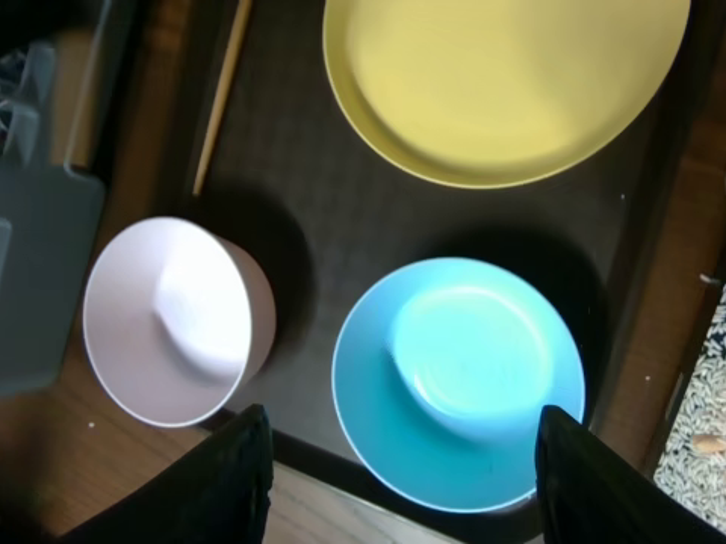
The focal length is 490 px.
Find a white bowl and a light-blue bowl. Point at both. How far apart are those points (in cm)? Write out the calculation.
White bowl: pixel (179, 302), depth: about 32.6 cm
Light-blue bowl: pixel (457, 355), depth: about 26.8 cm
Difference in the image plane: about 18.0 cm
Depth difference = 32.6 - 26.8 = 5.8 cm
Total distance = sqrt(difference in the image plane^2 + depth difference^2) = sqrt(18.0^2 + 5.8^2) = 18.9 cm
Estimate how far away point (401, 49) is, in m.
0.28
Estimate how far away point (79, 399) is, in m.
0.36
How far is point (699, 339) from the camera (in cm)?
24.1
